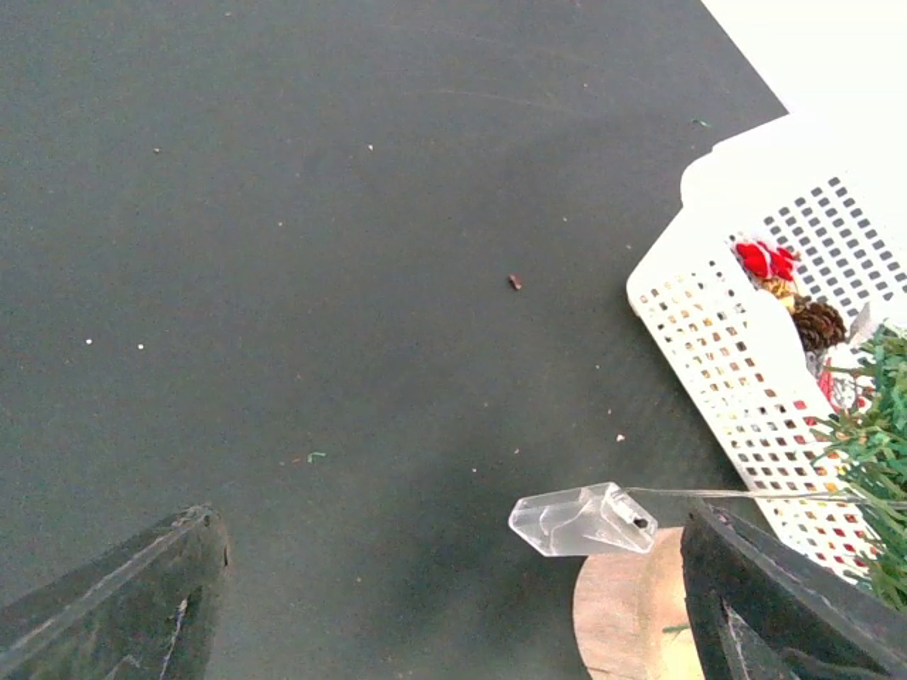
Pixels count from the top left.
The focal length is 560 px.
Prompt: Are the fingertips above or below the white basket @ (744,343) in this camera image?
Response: below

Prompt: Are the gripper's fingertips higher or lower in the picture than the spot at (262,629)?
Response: higher

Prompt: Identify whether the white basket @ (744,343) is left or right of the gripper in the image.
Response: right

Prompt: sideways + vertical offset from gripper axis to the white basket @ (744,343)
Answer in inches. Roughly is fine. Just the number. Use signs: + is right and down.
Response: [6, 3]

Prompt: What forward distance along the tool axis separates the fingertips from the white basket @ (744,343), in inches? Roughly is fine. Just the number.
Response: 9

